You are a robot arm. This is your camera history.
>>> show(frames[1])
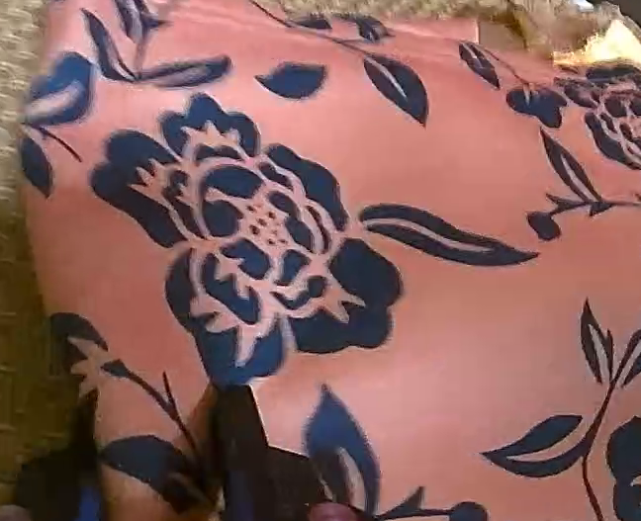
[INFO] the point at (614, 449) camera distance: 14.1cm
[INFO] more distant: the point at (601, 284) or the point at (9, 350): the point at (601, 284)
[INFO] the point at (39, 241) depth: 11.3cm
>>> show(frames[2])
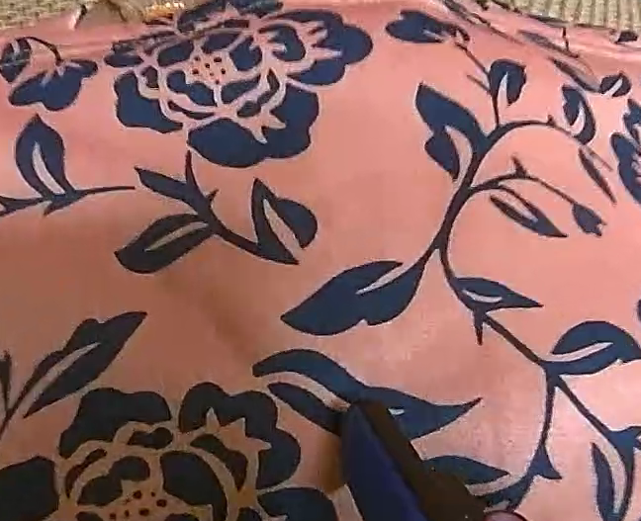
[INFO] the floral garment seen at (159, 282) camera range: 14.0cm
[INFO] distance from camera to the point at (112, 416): 12.4cm
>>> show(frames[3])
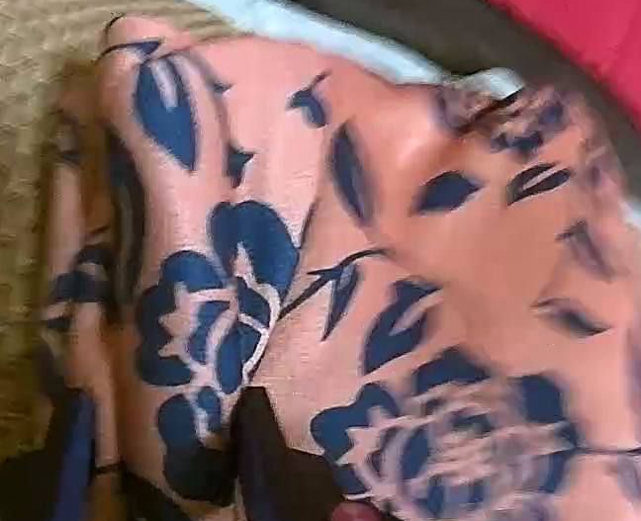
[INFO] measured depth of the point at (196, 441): 11.4cm
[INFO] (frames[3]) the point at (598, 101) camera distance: 43.3cm
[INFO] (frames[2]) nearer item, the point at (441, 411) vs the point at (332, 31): the point at (441, 411)
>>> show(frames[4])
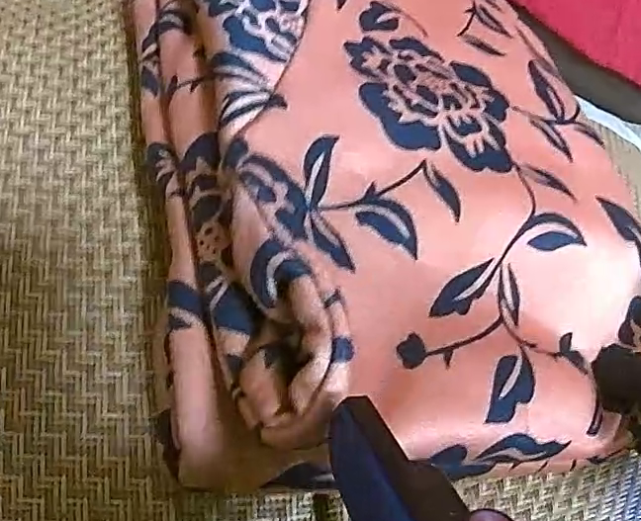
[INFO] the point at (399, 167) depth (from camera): 21.0cm
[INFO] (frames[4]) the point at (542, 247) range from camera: 22.1cm
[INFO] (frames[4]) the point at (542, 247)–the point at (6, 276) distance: 19.1cm
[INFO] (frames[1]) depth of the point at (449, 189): 16.0cm
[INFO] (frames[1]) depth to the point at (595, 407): 14.4cm
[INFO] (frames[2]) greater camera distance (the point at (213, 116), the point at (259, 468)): the point at (213, 116)
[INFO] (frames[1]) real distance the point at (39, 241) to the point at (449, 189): 10.3cm
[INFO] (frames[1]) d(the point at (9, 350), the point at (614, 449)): 14.9cm
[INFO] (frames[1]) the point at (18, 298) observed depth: 12.2cm
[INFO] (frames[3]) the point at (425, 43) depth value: 36.6cm
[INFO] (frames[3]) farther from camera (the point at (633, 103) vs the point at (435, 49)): the point at (633, 103)
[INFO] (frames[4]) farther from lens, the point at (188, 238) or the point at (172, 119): the point at (172, 119)
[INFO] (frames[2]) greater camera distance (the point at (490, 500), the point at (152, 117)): the point at (152, 117)
